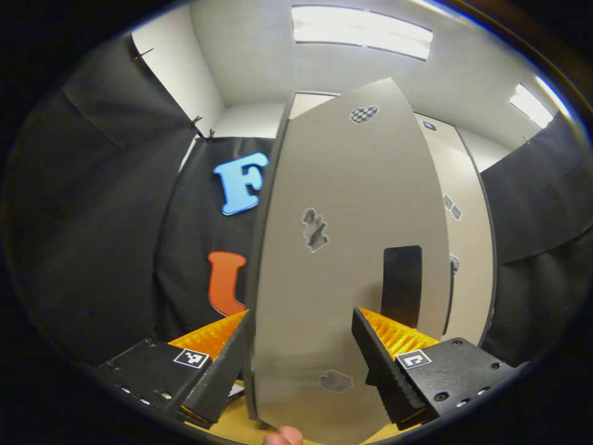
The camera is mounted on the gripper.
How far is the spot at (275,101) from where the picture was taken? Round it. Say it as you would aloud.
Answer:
one hundred seventy-four centimetres
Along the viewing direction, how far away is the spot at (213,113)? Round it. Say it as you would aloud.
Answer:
one hundred sixty centimetres
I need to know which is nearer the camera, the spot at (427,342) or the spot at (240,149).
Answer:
the spot at (427,342)
